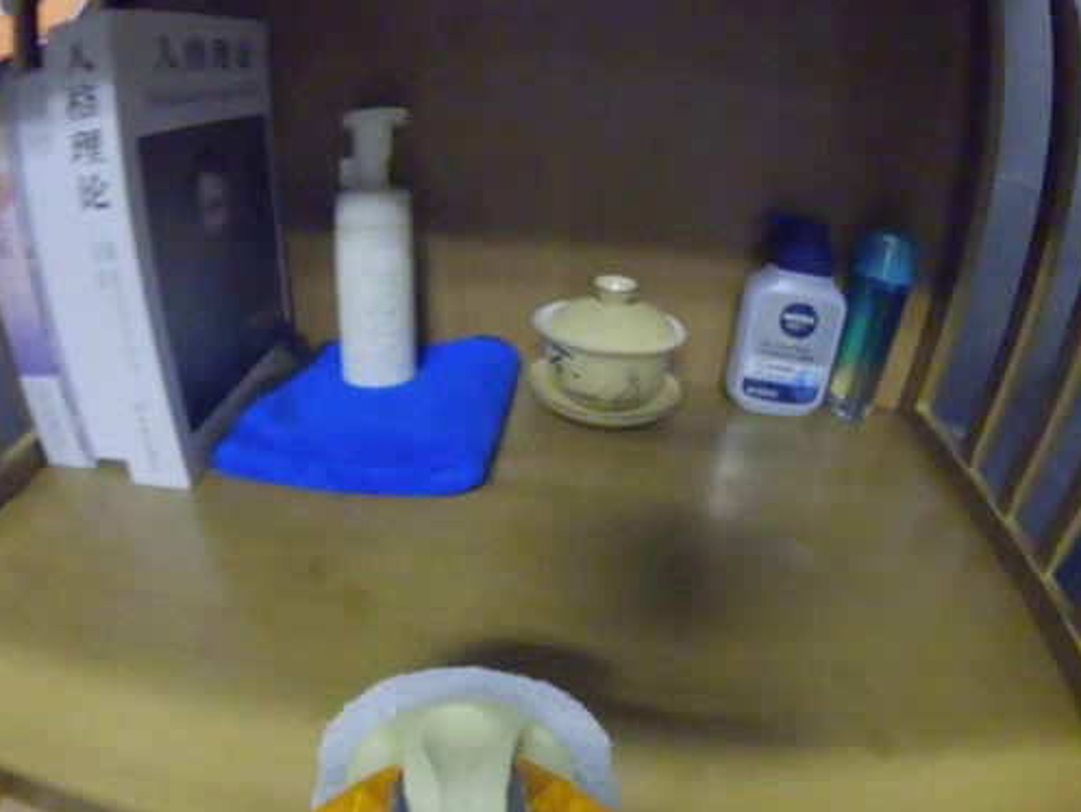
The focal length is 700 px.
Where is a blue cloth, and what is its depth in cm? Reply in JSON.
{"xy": [327, 434], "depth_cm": 34.5}
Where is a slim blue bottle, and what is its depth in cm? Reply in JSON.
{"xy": [877, 281], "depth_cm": 34.9}
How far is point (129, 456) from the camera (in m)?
0.335
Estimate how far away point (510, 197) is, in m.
0.384
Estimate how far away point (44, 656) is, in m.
0.238
